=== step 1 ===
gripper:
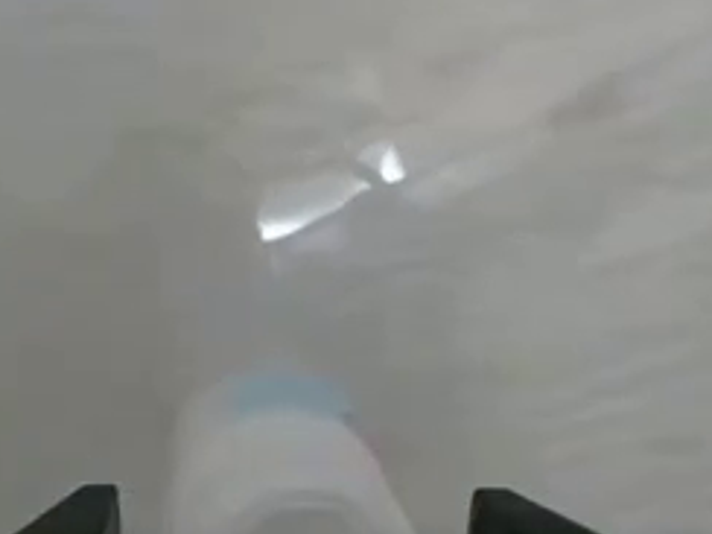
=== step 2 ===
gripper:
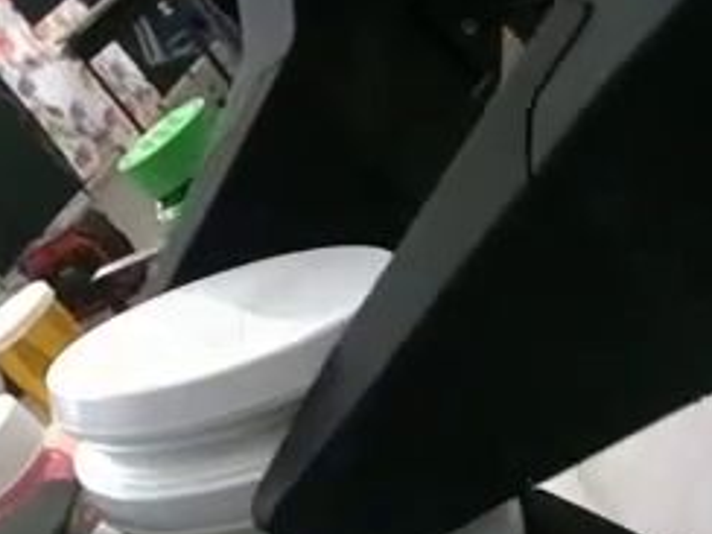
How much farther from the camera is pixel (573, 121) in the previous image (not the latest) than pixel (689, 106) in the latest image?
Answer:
0.118 m
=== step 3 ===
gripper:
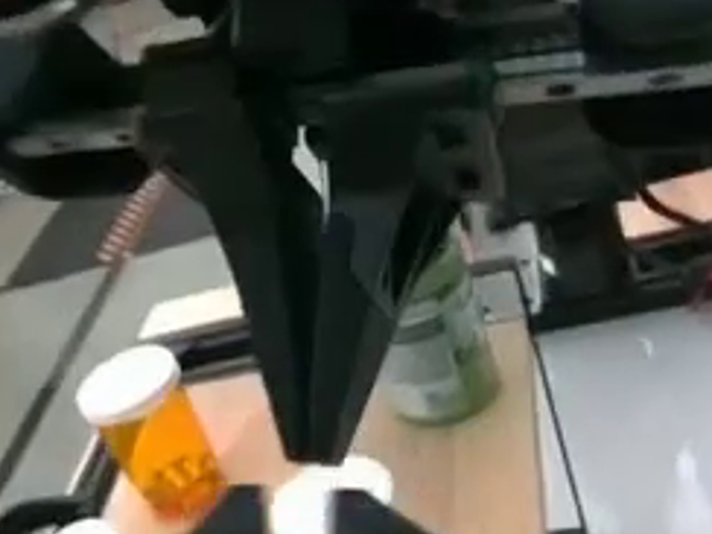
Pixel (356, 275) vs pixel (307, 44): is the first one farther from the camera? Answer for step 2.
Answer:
nope
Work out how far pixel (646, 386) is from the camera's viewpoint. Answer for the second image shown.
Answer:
about 0.081 m
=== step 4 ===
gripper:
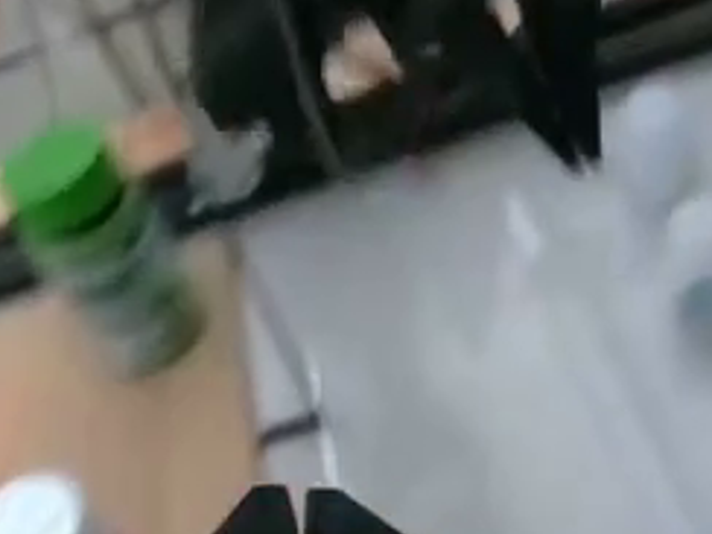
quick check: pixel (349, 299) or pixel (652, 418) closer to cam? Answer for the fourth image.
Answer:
pixel (652, 418)
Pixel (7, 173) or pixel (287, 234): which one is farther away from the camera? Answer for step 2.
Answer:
pixel (7, 173)
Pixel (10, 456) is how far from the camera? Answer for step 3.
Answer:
about 2.385 m
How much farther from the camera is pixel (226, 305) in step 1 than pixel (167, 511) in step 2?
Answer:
0.097 m
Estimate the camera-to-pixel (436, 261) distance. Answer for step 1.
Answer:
about 0.187 m
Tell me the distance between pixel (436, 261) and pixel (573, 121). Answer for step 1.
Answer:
about 0.036 m
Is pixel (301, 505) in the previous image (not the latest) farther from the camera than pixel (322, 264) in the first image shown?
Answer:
yep
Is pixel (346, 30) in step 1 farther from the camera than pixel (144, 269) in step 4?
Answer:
nope
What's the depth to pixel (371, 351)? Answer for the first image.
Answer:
about 0.187 m
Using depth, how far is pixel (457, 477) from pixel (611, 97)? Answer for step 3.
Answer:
about 0.192 m
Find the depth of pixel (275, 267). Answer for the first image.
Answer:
about 0.181 m
